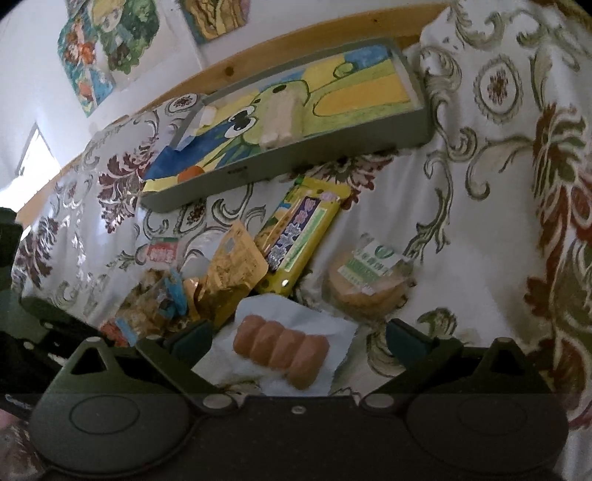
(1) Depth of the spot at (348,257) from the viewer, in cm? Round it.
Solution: Depth: 18 centimetres.
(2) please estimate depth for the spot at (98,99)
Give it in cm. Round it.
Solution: It's roughly 58 centimetres from the lens.
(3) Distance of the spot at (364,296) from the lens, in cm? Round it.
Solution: It's about 16 centimetres away.
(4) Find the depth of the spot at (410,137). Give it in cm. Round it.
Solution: 19 centimetres or so.
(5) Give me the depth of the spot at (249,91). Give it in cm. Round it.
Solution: About 40 centimetres.
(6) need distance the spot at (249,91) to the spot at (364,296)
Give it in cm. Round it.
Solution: Roughly 40 centimetres in a straight line.
